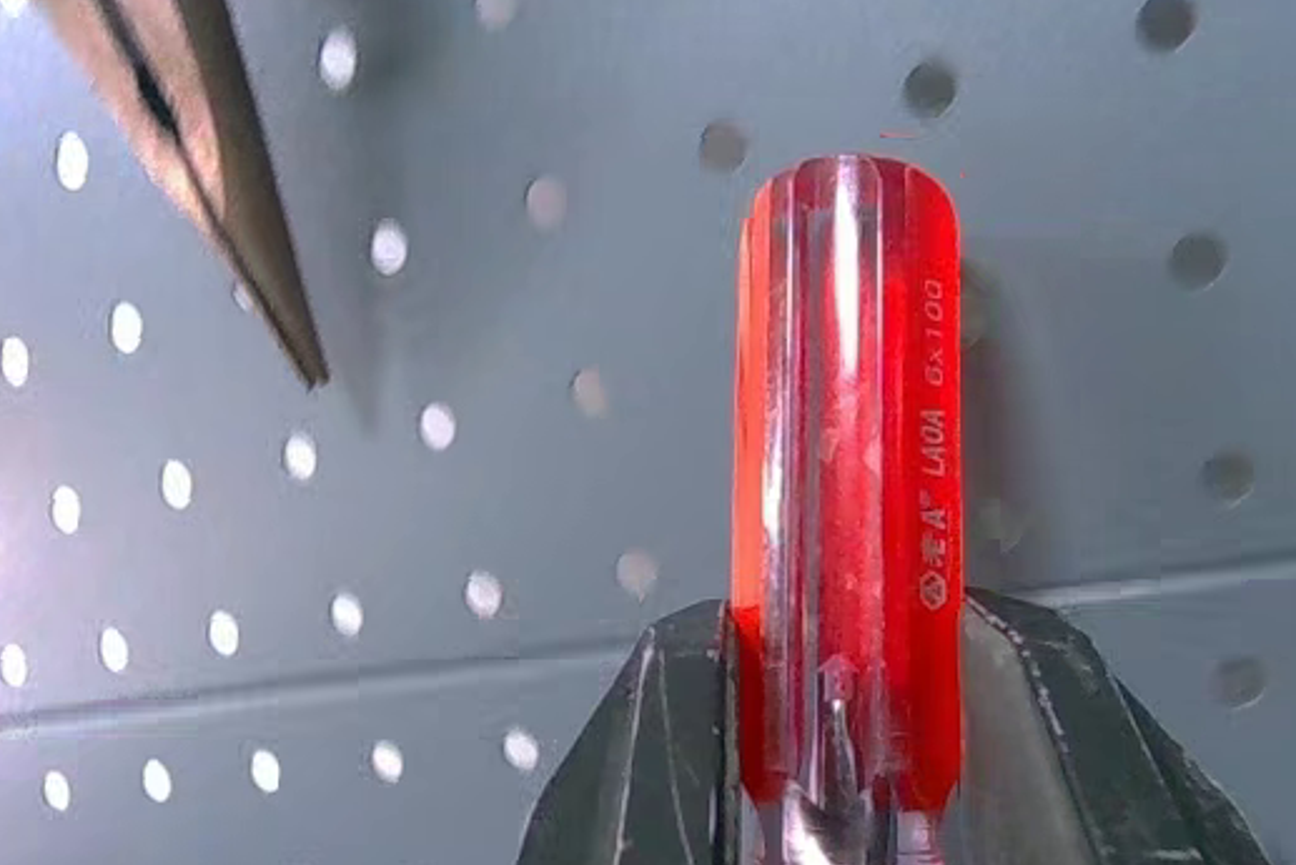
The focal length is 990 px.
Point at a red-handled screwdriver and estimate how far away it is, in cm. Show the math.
Pixel: (848, 567)
Endpoints: (728, 613), (961, 612)
Size in the image = √((961 - 728)² + (613 - 612)²) = 233 px
Physical size ≈ 2.3 cm
Depth = focal length × physical size / size in the image = 990 × 2.3 / 233 = 9.8 cm
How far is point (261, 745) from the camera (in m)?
0.159
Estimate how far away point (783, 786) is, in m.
0.095
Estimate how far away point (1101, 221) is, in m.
0.111
